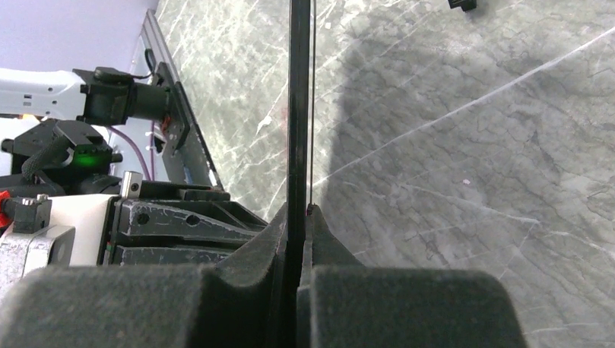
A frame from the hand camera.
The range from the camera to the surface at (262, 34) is 40.4 cm.
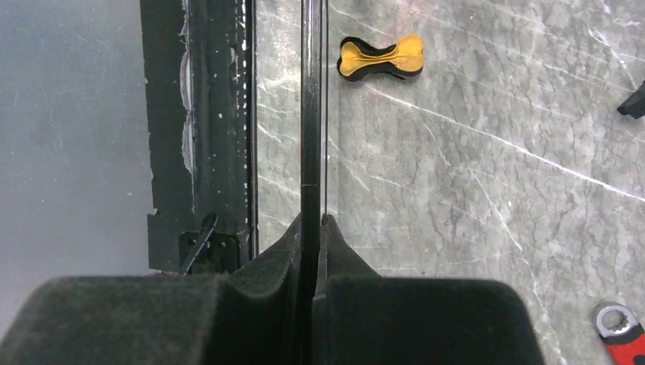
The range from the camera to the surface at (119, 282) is 3.3 cm.
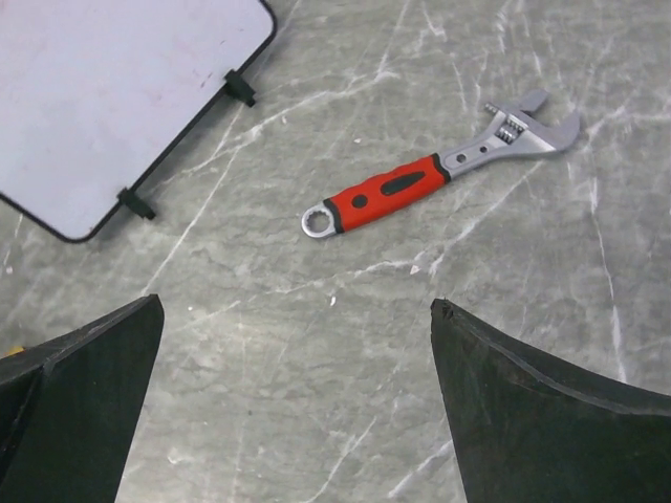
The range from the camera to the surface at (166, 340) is 39.9 cm.
